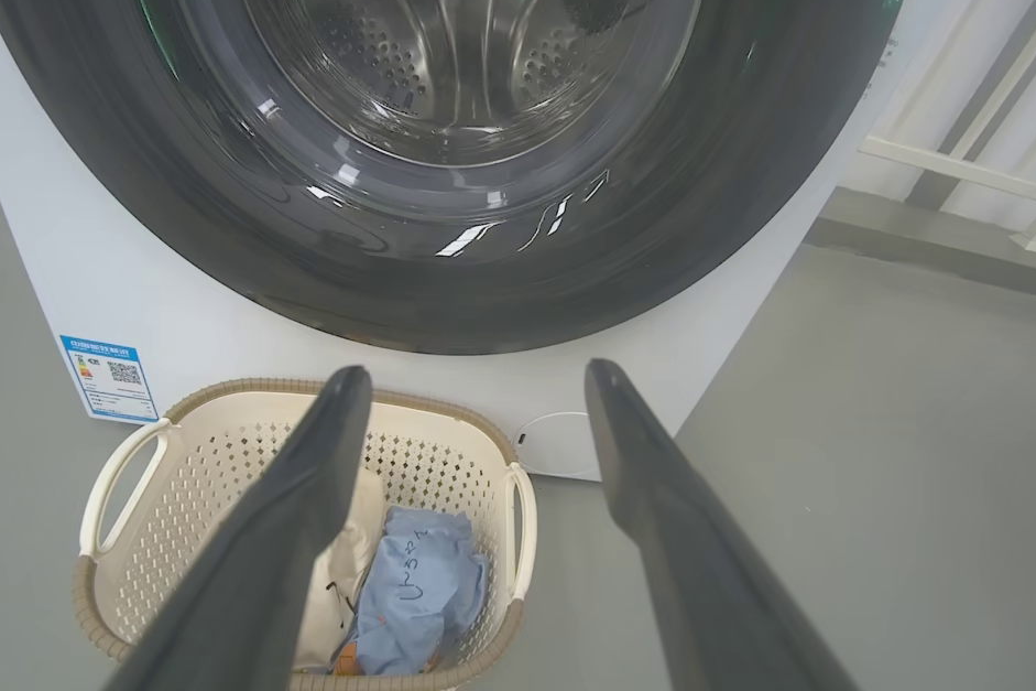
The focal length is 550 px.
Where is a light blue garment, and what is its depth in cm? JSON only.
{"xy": [422, 593], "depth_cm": 37.5}
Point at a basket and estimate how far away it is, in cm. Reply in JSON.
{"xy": [442, 457], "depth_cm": 49.5}
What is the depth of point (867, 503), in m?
0.656
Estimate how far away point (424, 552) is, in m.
0.388
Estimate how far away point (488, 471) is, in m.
0.466
